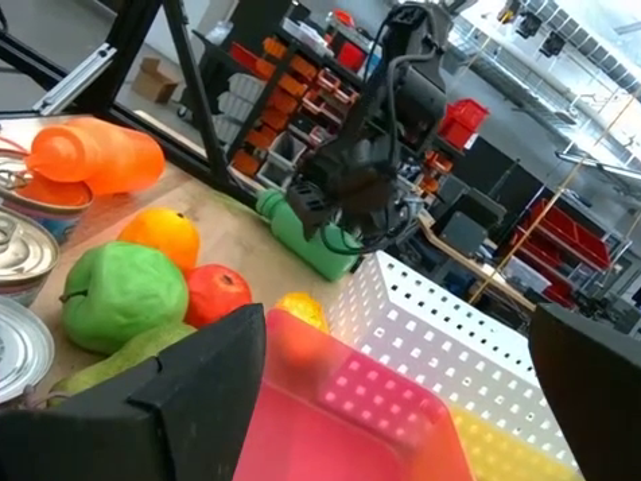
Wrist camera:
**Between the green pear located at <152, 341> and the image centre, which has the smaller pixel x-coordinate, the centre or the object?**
The object.

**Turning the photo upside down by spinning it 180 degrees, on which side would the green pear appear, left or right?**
Right.

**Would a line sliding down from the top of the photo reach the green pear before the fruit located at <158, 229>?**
No.

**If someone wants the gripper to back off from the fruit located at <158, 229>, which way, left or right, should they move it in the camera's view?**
Right.

